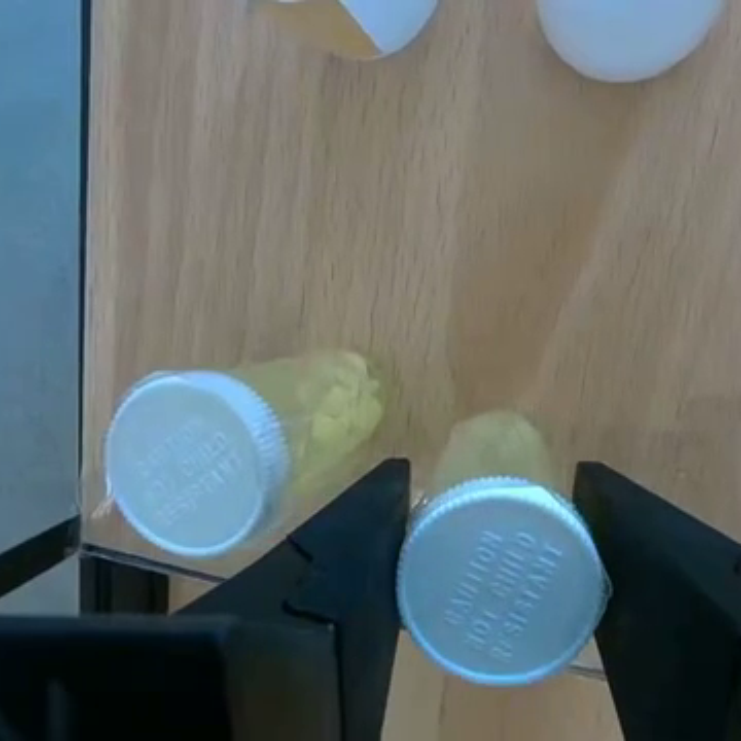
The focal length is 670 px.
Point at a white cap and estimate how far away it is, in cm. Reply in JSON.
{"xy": [196, 462], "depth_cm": 9.5}
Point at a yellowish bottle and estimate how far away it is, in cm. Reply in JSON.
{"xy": [229, 439], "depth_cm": 9.4}
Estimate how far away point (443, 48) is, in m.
0.134
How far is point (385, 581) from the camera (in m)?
0.078
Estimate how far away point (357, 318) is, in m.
0.148
